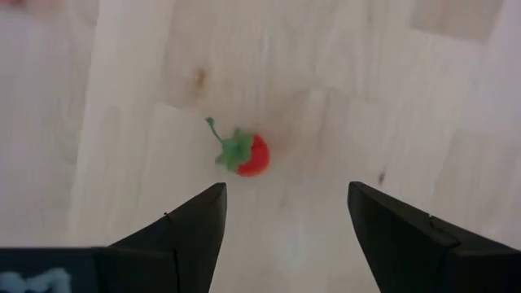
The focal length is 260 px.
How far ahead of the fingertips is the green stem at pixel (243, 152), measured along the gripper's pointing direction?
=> ~6.0 cm
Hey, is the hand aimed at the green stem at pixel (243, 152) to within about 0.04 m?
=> Yes
